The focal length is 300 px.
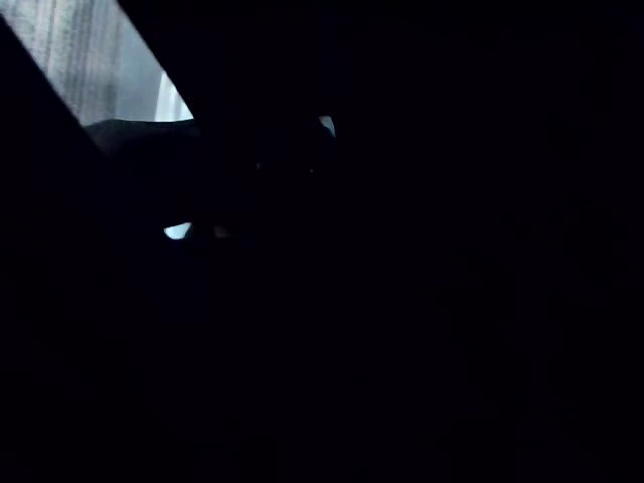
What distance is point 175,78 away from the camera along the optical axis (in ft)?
0.33

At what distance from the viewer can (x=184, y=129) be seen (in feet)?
0.42

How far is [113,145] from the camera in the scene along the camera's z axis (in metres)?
0.11

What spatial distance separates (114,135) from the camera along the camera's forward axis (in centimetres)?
11.3

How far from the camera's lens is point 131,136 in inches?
4.59

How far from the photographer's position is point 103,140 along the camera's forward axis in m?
0.11

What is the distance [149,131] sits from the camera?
0.12 meters
